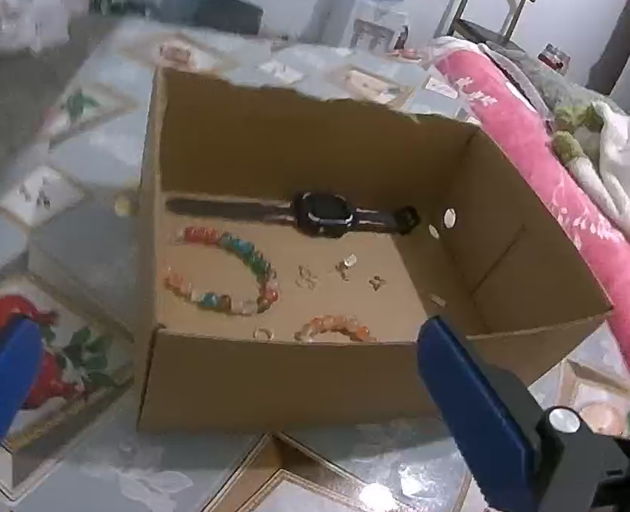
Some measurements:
The distance between the camera and pixel <179, 351> comes out to 16.5 centimeters.
Between pixel <185, 10> and pixel <34, 487>, the object deeper in the scene is pixel <185, 10>.
Pixel <358, 399> has a depth from the camera of 24.4 centimeters.
In camera coordinates, pixel <31, 362> has a depth of 9.2 centimeters.
The camera sees pixel <299, 98> at a depth of 33.7 centimeters.
The distance between the camera and pixel <89, 207> comes out to 31.3 centimeters.
Going straight from pixel <358, 399> to pixel <89, 207> covers 23.1 centimeters.
